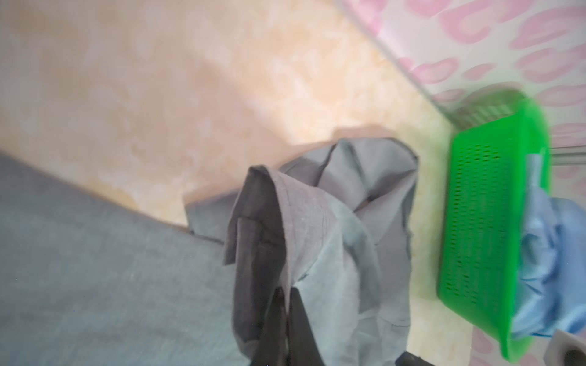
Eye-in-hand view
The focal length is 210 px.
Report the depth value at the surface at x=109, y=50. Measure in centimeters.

12.2

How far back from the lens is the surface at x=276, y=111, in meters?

0.185

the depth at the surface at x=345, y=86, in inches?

9.1

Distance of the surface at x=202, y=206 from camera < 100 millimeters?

no

